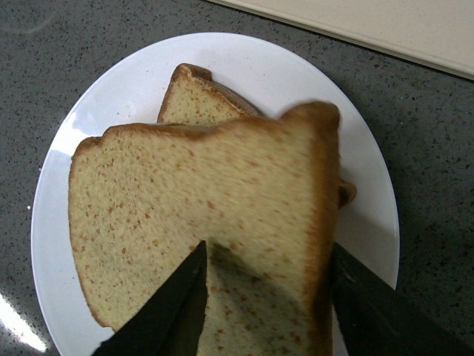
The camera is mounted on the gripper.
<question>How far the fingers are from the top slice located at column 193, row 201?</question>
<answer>The top slice located at column 193, row 201 is 1 in away.</answer>
